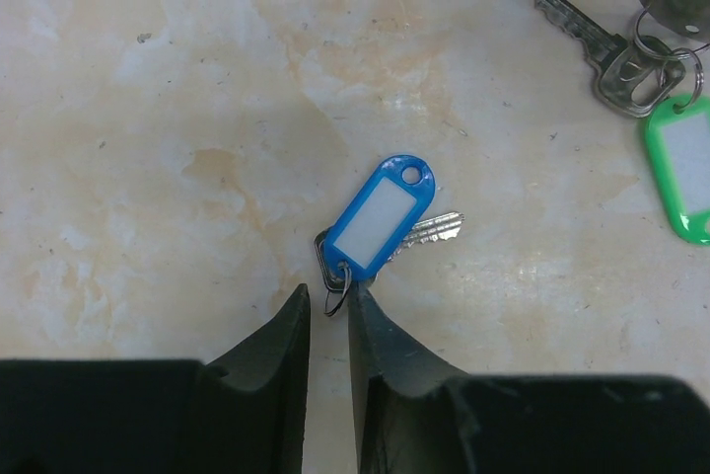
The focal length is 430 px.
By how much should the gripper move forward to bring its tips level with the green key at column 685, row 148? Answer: 2.6 cm
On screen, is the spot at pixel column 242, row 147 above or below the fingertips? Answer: above
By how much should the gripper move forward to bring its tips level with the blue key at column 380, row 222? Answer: 1.8 cm
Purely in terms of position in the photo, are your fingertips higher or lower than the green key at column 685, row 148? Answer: lower
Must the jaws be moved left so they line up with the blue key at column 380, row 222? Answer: no
